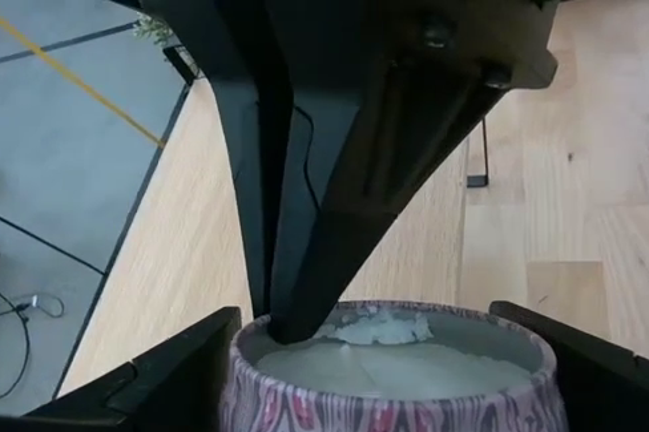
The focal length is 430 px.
Q1. How much left-right adjustment before the fingers are lined up with the purple patterned candle tin at column 398, row 387 (millimetres)? Leave out the unit. Positive means left.
A1. -5

Q2. How far does the purple patterned candle tin at column 398, row 387 lie from the point of view of this shot (millimetres)? Leave out the unit.
A2. 85

